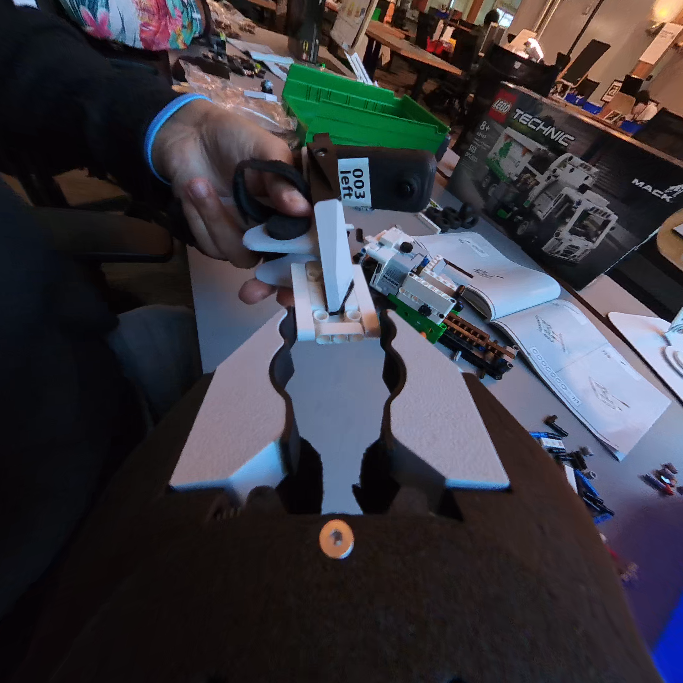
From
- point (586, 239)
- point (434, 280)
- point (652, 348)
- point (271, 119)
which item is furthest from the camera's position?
point (271, 119)

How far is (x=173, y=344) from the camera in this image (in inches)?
15.72

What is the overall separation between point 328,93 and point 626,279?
1.28 meters

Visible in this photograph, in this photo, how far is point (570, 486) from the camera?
0.06 meters

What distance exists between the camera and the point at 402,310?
0.32m

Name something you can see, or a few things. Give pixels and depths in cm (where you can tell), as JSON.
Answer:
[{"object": "green bin", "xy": [354, 107]}, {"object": "grey counter", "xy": [221, 314], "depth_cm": 27.8}, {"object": "open instruction booklet", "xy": [547, 332], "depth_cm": 38.0}, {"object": "partly built white truck", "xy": [410, 281], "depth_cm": 29.1}]

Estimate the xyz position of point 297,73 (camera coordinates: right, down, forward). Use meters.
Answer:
(-0.090, -0.547, 0.585)

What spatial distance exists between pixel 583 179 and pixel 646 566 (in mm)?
516

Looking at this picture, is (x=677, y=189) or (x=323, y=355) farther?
(x=677, y=189)

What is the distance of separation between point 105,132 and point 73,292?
123 mm

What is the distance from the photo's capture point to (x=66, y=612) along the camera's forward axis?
0.04 meters

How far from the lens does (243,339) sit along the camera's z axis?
0.874 ft

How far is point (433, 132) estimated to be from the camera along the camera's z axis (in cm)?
56.7

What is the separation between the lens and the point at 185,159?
201 mm

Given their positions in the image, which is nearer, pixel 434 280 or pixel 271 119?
pixel 434 280

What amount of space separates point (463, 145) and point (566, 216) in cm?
102.4

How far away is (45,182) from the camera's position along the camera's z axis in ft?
1.82

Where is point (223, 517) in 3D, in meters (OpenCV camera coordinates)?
(-0.025, 0.037, 0.061)
